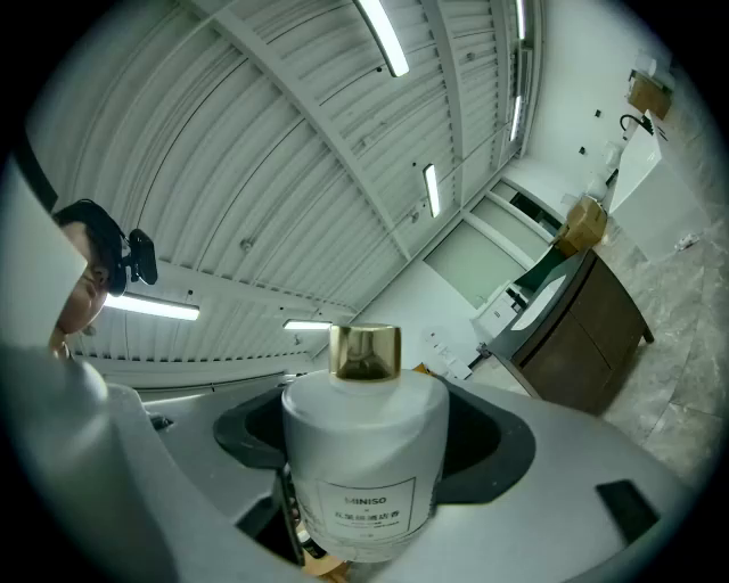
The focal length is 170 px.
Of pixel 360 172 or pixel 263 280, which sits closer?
pixel 360 172

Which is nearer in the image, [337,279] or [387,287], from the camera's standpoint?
[337,279]

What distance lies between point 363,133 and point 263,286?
229.7 centimetres

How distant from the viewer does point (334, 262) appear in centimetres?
279.5

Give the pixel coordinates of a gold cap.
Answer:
(366, 349)

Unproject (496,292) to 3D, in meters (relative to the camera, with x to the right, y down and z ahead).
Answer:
(2.765, -0.024, 3.192)

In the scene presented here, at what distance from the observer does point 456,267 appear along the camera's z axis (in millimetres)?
3822

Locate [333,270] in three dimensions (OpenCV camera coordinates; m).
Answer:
(-0.594, -0.395, 2.925)

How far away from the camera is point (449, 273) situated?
3.850 m

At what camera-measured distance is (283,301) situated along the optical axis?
95.63 inches

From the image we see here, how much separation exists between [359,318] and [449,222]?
3422 millimetres

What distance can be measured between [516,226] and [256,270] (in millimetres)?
5538

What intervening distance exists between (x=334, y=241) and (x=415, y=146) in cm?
184.0

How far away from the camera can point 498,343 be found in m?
0.935

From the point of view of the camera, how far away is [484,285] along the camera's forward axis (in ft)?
11.416

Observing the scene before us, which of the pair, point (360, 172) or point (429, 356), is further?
point (429, 356)

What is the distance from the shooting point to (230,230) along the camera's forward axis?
1426mm

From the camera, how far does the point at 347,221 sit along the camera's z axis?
233.6 cm
